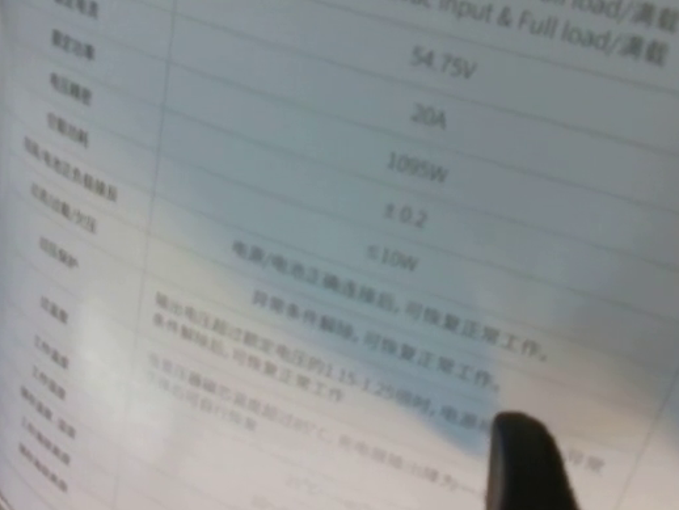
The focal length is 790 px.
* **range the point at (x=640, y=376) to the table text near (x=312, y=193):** 58 millimeters
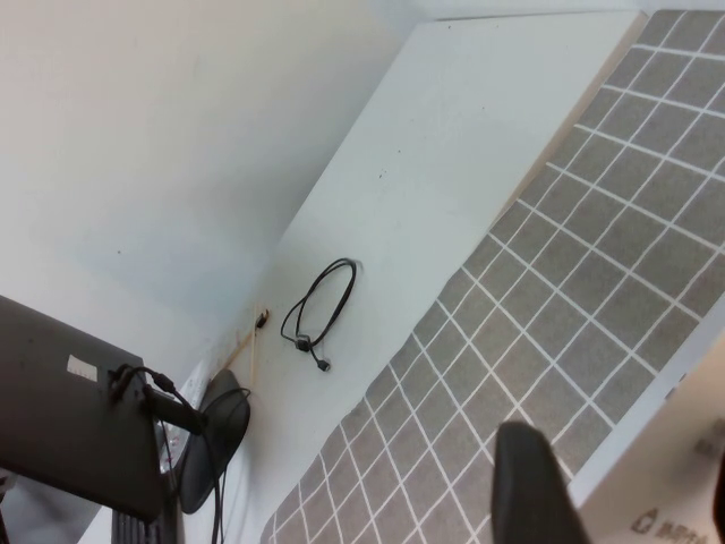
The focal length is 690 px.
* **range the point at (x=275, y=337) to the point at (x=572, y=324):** 533 millimeters
